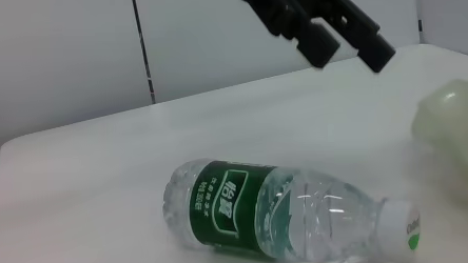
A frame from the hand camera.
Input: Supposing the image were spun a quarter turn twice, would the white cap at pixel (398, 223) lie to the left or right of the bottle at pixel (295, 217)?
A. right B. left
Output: B. left
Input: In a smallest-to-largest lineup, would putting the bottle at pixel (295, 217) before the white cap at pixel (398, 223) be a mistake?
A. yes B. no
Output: A. yes
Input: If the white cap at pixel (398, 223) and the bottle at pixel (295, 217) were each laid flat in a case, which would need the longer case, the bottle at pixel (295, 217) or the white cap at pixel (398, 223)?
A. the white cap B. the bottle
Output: B. the bottle
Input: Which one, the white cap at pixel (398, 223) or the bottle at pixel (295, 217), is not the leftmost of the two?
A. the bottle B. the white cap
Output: B. the white cap
